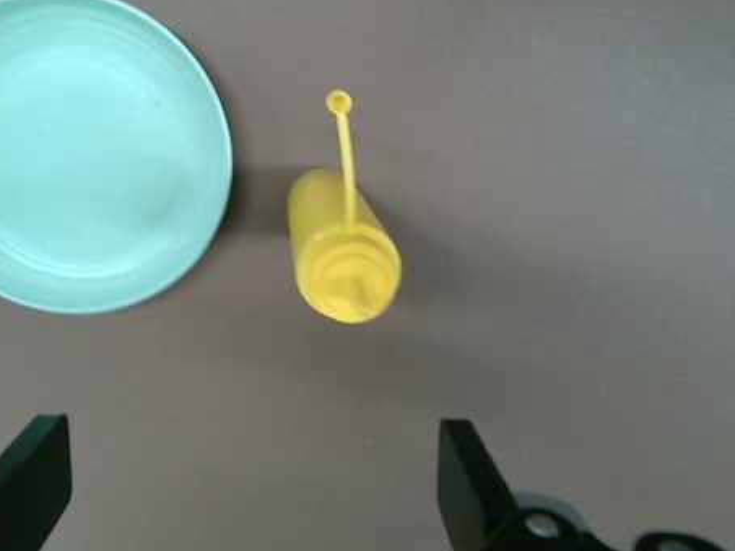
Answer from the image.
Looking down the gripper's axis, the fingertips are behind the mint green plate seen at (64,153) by 25 cm.
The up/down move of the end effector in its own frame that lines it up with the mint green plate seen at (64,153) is 6 cm up.
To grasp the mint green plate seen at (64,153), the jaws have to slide left.
